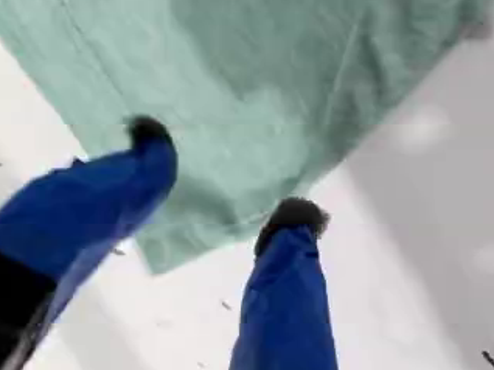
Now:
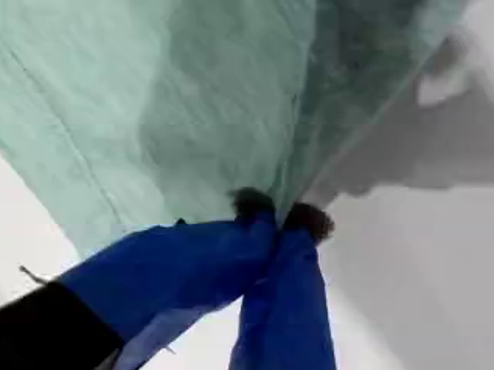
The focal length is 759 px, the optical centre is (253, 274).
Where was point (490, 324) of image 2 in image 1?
out of view
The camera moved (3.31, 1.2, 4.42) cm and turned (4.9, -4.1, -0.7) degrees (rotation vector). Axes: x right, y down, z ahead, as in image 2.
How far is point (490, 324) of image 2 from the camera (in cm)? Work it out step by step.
Same point in image 1: out of view, so can't triangulate
Depth ≈ 16.6 cm
